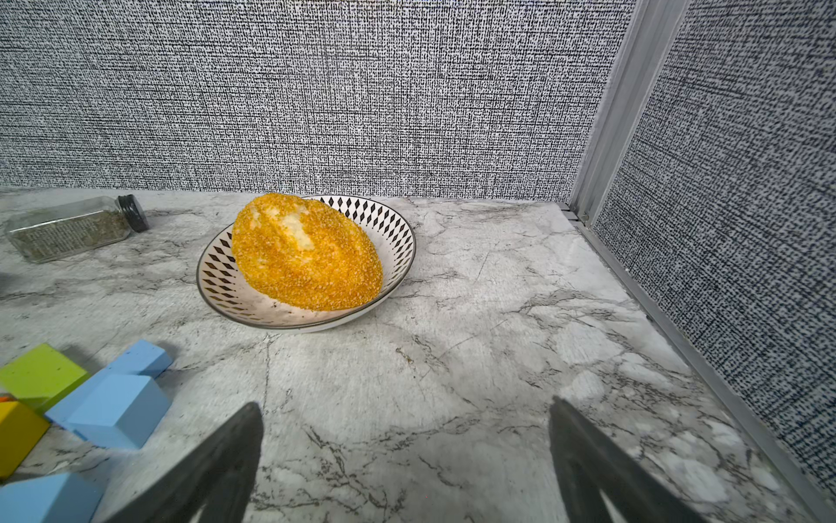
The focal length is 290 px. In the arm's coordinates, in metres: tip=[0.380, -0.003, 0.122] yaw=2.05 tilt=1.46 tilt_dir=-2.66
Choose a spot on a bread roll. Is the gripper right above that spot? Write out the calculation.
Bread roll: at (308, 251)
Where the gripper would land: below the image
Gap right in the image ≈ -0.083 m
Gap up in the image ≈ 0.149 m
Image right, in the arm's axes = (cos(yaw), sin(yaw)) = (cos(2.05), sin(2.05)) = (-0.461, 0.887)
Image up, in the arm's axes = (-sin(yaw), cos(yaw)) = (-0.887, -0.461)
Move = gap right · image right + gap up · image up = -0.083 · (-0.461, 0.887) + 0.149 · (-0.887, -0.461) = (-0.094, -0.142) m
Goal = tip + move = (0.380, -0.003) + (-0.094, -0.142) = (0.286, -0.145) m
Distance to move = √((-0.094)² + (-0.142)²) = 0.170 m
Lined up (within 0.02 m)? 0.170 ≥ 0.02, so no
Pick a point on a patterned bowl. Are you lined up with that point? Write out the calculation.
Patterned bowl: at (392, 227)
Where the gripper would land: below the image
Gap right in the image ≈ -0.018 m
Gap up in the image ≈ 0.244 m
Image right, in the arm's axes = (cos(yaw), sin(yaw)) = (cos(2.05), sin(2.05)) = (-0.461, 0.887)
Image up, in the arm's axes = (-sin(yaw), cos(yaw)) = (-0.887, -0.461)
Move = gap right · image right + gap up · image up = -0.018 · (-0.461, 0.887) + 0.244 · (-0.887, -0.461) = (-0.208, -0.128) m
Goal = tip + move = (0.380, -0.003) + (-0.208, -0.128) = (0.172, -0.131) m
Distance to move = √((-0.208)² + (-0.128)²) = 0.244 m
Lined up (within 0.02 m)? 0.244 ≥ 0.02, so no
